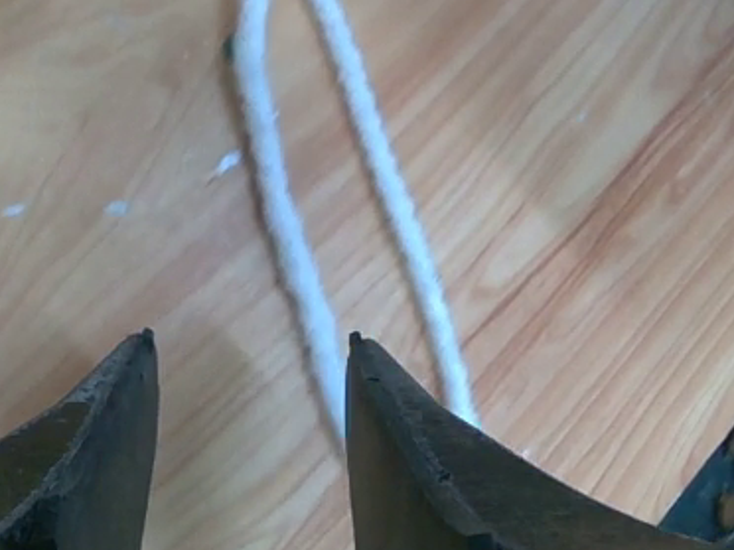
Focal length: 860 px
<question>I need to know which is nearer the camera, the point at 446,332 or the point at 397,470.</question>
<answer>The point at 397,470.</answer>
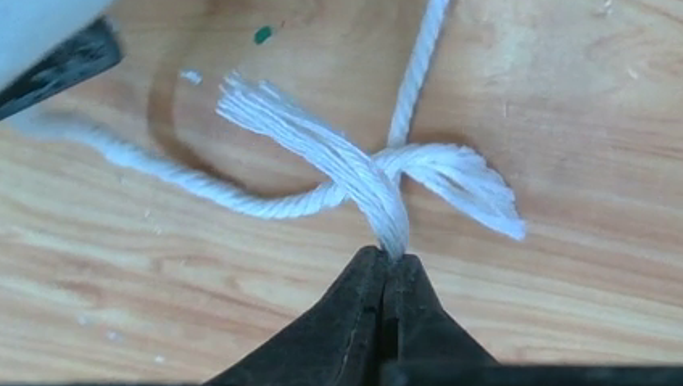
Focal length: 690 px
<question>I need to know which is nearer the camera, the point at 18,47 or the point at 226,213.</question>
<answer>The point at 18,47.</answer>
